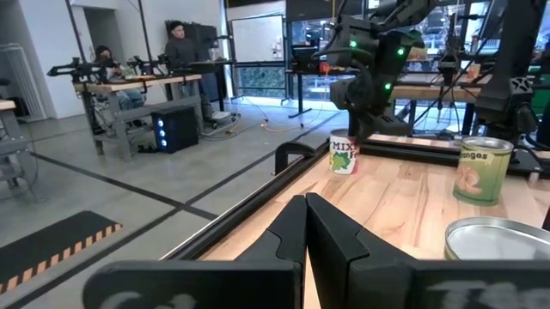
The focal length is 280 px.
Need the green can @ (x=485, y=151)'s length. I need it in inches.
4.5 inches.
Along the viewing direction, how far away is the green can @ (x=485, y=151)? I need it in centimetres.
43.0 centimetres.
